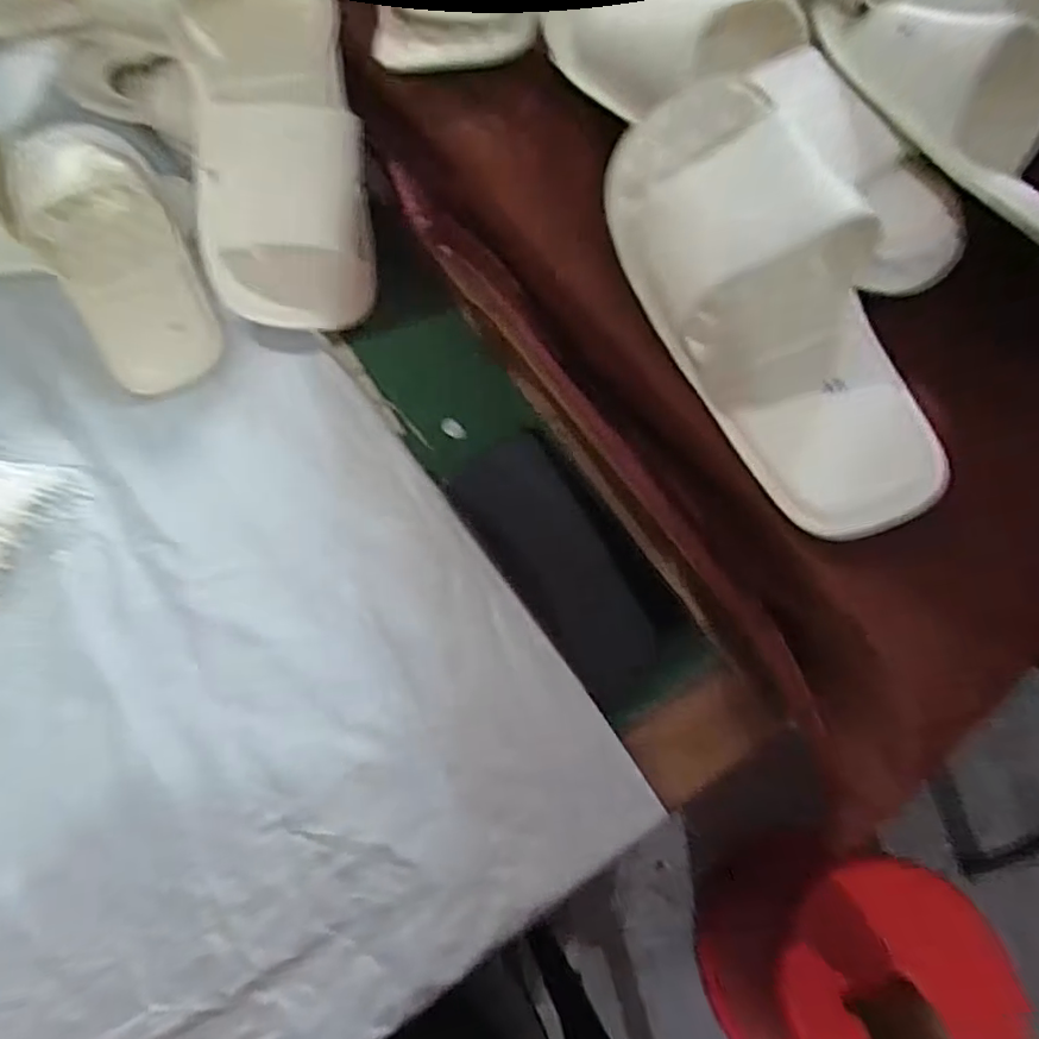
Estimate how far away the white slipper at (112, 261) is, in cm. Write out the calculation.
Edges: (32, 133), (204, 376)
True size across the line of sight ≈ 21.1 cm
Apparent size = √((204 - 32)² + (376 - 133)²) = 298 px
Focal length ≈ 690 px
Depth = focal length · true size / apparent size = 690 · 21.1 / 298 = 48.9 cm
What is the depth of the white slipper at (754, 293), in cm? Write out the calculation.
Edges: (665, 101), (940, 500)
True size across the line of sight ≈ 23.2 cm
Apparent size = √((940 - 665)² + (500 - 101)²) = 485 px
Depth = focal length · true size / apparent size = 690 · 23.2 / 485 = 33.0 cm
